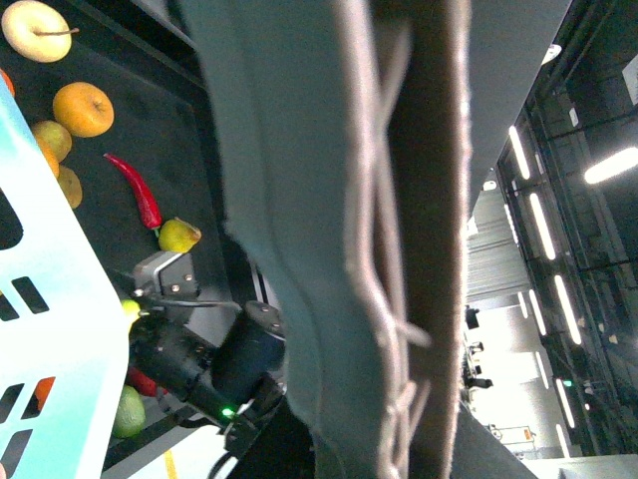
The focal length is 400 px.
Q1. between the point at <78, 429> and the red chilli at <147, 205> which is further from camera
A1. The more distant is the red chilli at <147, 205>.

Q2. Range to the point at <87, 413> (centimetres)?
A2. The point at <87, 413> sits about 21.1 centimetres away.

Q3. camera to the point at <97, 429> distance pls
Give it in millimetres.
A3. Approximately 206 millimetres.

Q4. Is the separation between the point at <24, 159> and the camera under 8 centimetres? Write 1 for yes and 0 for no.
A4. 0

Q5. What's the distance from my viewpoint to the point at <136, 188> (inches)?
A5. Looks like 28.0 inches.

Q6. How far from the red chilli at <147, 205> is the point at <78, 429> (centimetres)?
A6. I get 56.9 centimetres.

